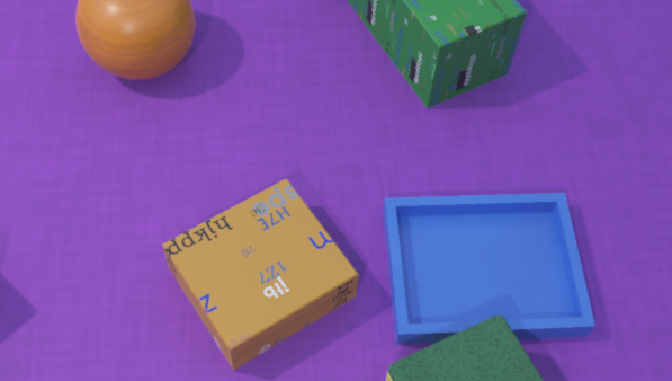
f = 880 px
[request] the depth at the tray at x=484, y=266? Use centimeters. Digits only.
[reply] 48.6
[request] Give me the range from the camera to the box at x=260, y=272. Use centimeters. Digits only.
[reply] 45.1
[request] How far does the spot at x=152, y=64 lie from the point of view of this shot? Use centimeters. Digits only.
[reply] 51.7
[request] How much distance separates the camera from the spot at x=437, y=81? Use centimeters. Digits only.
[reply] 52.6
